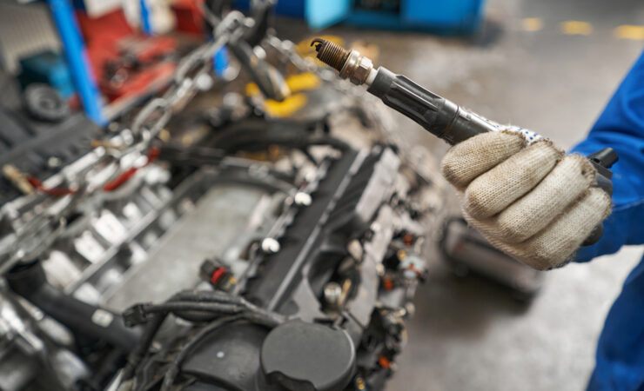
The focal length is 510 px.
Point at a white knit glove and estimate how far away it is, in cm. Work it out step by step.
Pixel: (526, 195)
Opposite edges: (450, 149), (589, 233)
Size in the image = √((589 - 450)² + (233 - 149)²) = 162 px
Physical size ≈ 9.5 cm
Depth = focal length × physical size / size in the image = 510 × 9.5 / 162 = 29.9 cm
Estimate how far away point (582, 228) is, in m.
0.307
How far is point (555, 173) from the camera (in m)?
0.299
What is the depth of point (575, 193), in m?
0.300
